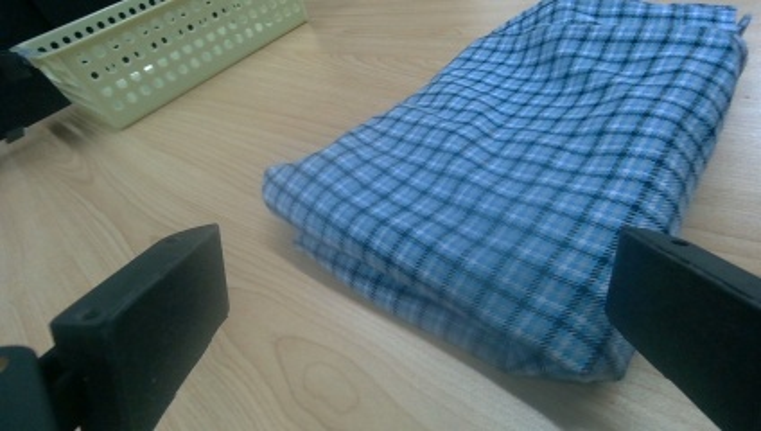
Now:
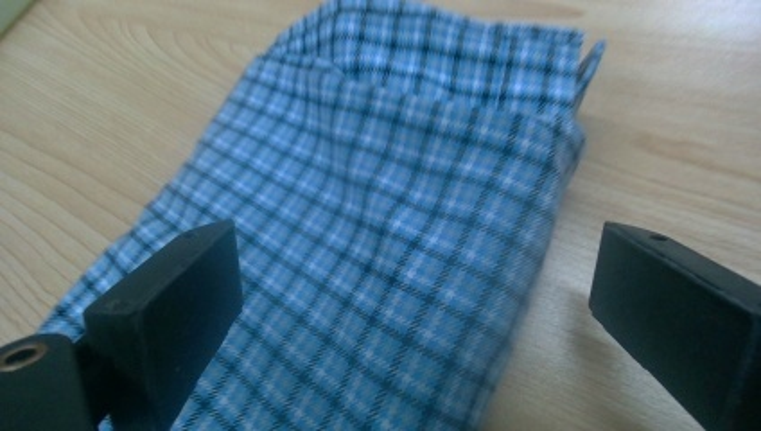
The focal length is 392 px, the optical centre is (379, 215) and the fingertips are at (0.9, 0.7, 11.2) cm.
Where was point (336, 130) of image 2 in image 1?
[560, 50]
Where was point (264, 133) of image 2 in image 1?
[490, 69]
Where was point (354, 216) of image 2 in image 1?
[575, 92]
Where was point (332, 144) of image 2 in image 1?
[554, 61]
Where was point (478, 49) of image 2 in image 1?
[661, 12]
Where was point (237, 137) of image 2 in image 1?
[469, 71]
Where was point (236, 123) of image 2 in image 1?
[464, 67]
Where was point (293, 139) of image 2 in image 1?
[513, 71]
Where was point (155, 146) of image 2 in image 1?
[368, 106]
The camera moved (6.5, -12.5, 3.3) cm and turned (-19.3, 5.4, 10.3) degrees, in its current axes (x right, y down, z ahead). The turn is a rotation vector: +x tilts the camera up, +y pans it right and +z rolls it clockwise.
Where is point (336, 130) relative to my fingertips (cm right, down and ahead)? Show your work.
Match in image 1: (560, 50)
Lens distortion: small
With the camera's turn undone = (560, 50) rotated by (19.3, -5.4, -10.3) degrees = (504, -164)
Parallax in y = -164 - 130 = -294 px
Pixels from centre = -164 - 215 = -379 px
Depth = (focal length × move down - pixels from centre × move ahead) / parallax = (392 × (-12.5) - (-379) × 3.3) / (-294) = (-4900 - (-1250.7)) / (-294) = -3649.3 / (-294) = 12.4 cm
Right of the camera = (x - centre x) × depth / focal length = (336 - 379) × 12.4 / 392 = -1.4 cm
Down from the camera = (y - centre y) × depth / focal length = (130 - 215) × 12.4 / 392 = -2.7 cm
Offset = (right, down, depth) - fingertips = (-1.4, -2.7, 12.4) - (0.9, 0.7, 11.2) = (-2.3, -3.4, 1.2) cm
Between the fingers? no
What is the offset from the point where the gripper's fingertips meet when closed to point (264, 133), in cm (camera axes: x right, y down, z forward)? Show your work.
Match in image 1: (490, 69)
Lens distortion: small
With the camera's turn undone = (490, 69) rotated by (19.3, -5.4, -10.3) degrees = (424, -124)
Parallax in y = -124 - 133 = -257 px
Pixels from centre = -124 - 215 = -339 px
Depth = (focal length × move down - pixels from centre × move ahead) / parallax = (392 × (-12.5) - (-339) × 3.3) / (-257) = (-4900 - (-1118.7)) / (-257) = -3781.3 / (-257) = 14.7 cm
Right of the camera = (x - centre x) × depth / focal length = (264 - 379) × 14.7 / 392 = -4.3 cm
Down from the camera = (y - centre y) × depth / focal length = (133 - 215) × 14.7 / 392 = -3.1 cm
Offset = (right, down, depth) - fingertips = (-4.3, -3.1, 14.7) - (0.9, 0.7, 11.2) = (-5.2, -3.8, 3.5) cm
Between the fingers? no
